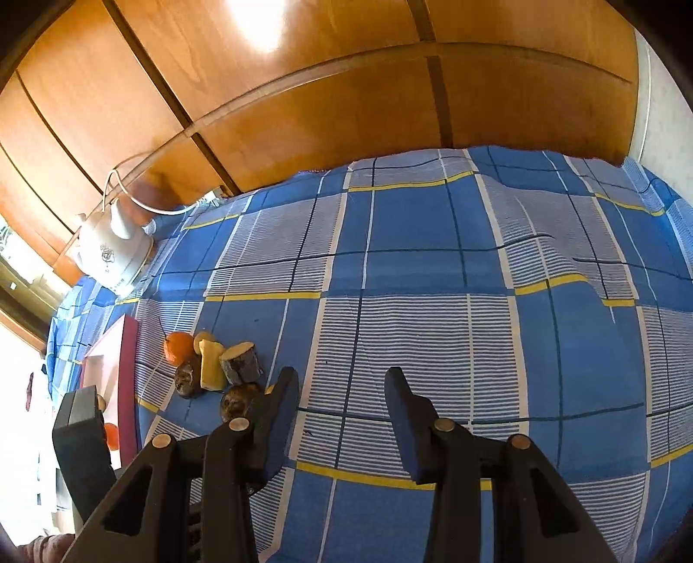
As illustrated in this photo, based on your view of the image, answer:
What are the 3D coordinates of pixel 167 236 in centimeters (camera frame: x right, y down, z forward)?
(-36.9, -14.0, 46.5)

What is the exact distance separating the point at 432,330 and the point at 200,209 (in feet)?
1.596

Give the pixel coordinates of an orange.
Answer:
[111, 435]

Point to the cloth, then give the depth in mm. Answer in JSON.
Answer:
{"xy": [433, 303], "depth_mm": 215}

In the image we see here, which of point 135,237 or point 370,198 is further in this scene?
point 135,237

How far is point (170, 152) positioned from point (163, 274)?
0.772 ft

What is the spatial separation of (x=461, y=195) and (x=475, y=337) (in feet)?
0.539

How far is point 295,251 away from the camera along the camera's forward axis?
298mm

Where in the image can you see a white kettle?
(110, 255)

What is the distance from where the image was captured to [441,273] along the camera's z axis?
225 millimetres

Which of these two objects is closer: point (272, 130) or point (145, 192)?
point (272, 130)

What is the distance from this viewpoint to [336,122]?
32.2 centimetres

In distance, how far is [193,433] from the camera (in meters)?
0.217

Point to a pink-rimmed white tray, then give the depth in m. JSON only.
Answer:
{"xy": [125, 368], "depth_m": 0.271}

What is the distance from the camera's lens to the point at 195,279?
33.7cm

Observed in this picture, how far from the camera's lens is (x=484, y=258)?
0.713ft

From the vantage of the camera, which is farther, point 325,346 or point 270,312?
point 270,312

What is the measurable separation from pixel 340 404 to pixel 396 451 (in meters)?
0.057

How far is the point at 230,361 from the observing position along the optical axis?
0.208 metres

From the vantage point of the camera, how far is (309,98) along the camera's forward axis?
289 millimetres

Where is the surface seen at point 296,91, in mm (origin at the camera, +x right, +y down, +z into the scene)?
(-63, -292, 280)
